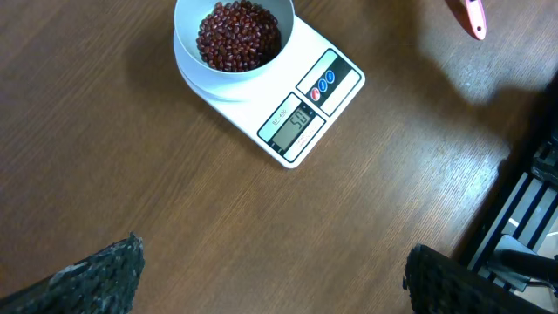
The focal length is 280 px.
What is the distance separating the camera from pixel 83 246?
33.0 centimetres

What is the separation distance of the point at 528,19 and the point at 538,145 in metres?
0.18

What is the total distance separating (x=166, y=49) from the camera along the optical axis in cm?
36.4

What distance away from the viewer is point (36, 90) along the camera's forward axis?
1.153 ft

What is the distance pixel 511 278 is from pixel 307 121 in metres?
0.30

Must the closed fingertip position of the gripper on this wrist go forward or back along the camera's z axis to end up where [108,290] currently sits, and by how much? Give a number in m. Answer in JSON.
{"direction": "back", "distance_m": 0.018}

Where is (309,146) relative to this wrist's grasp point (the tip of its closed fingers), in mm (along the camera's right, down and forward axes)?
(36, -46, 244)

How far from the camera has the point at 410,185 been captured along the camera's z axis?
0.35 meters

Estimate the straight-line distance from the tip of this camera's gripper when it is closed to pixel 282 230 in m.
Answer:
0.25

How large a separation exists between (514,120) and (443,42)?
0.460 ft

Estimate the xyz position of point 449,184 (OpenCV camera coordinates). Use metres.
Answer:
(0.215, 0.034, 0.356)

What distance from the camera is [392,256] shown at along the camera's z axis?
1.122 ft

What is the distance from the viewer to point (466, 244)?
0.35 m

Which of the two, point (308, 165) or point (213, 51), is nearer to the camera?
point (213, 51)

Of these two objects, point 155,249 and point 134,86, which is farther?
point 134,86

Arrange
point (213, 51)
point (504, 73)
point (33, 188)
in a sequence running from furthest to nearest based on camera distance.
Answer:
point (504, 73) → point (33, 188) → point (213, 51)

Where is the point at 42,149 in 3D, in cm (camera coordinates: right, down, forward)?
(-29.0, -1.0, 34.2)

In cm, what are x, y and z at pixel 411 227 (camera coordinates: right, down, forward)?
(16.2, 8.6, 34.7)

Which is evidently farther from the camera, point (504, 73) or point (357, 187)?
point (504, 73)

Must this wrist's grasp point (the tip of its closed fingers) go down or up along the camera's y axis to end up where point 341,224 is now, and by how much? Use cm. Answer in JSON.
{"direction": "down", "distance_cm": 4.8}

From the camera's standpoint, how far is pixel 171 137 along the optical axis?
350 mm

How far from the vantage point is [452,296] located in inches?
2.97

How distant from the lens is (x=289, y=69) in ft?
1.11

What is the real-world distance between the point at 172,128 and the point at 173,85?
0.182 ft

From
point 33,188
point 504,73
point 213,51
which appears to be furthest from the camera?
point 504,73

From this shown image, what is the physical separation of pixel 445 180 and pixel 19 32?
575 mm

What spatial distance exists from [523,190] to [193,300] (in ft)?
1.37
